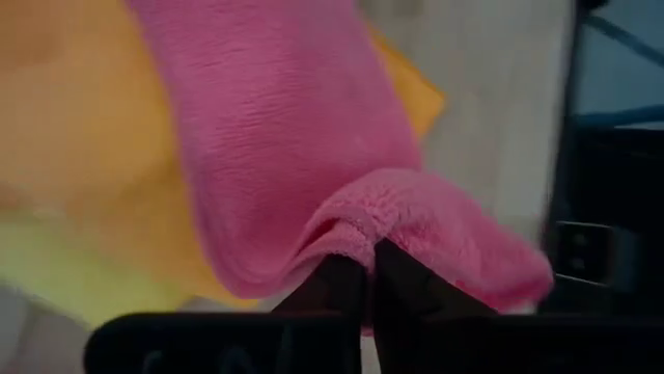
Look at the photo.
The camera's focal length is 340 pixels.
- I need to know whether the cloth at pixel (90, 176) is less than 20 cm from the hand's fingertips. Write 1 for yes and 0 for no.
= 1
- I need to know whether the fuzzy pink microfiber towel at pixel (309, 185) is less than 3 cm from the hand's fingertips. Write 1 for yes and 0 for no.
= 0
